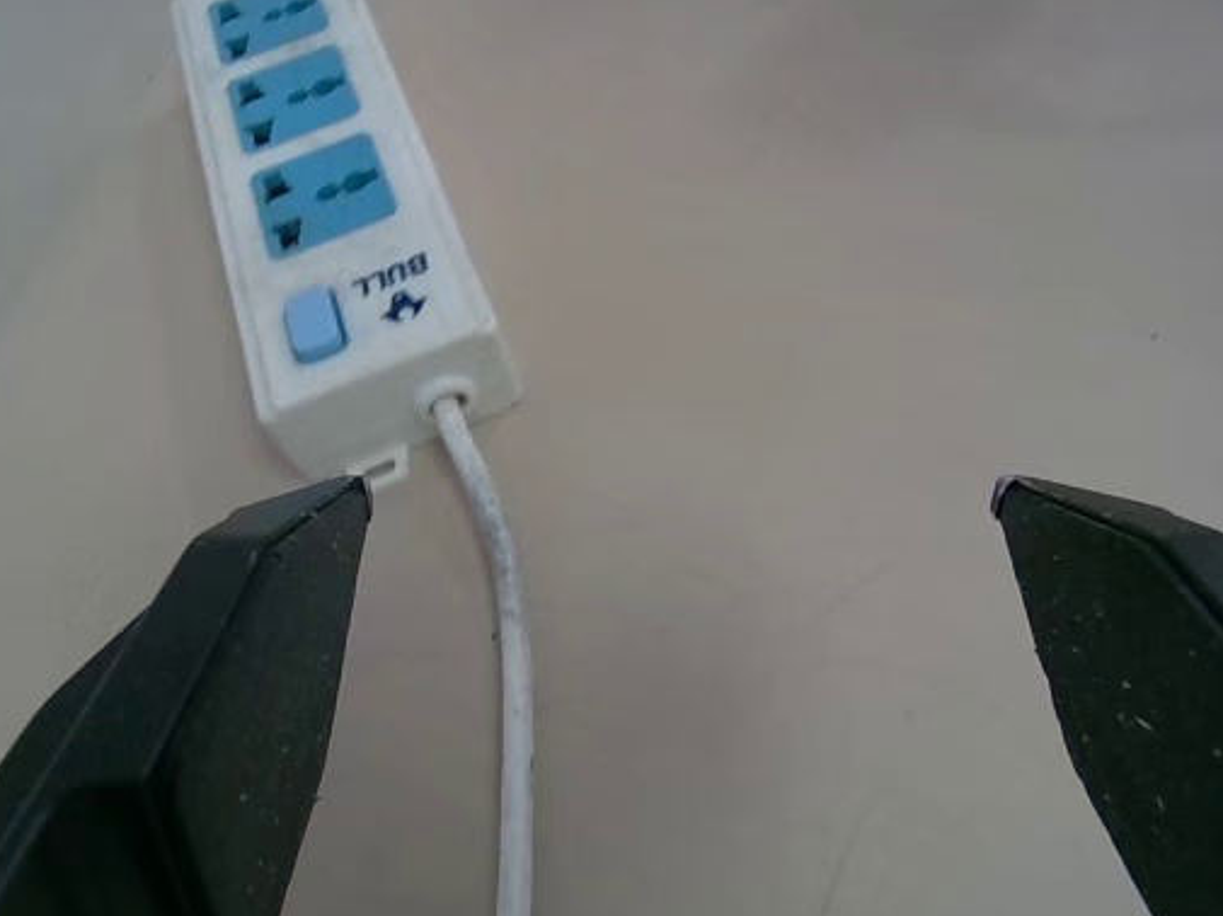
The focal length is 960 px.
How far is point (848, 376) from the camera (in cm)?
22.9
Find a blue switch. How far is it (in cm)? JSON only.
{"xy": [311, 316], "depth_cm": 21.1}
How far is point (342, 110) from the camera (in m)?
0.247
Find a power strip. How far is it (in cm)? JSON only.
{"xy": [364, 316], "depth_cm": 21.2}
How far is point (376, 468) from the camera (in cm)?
23.1
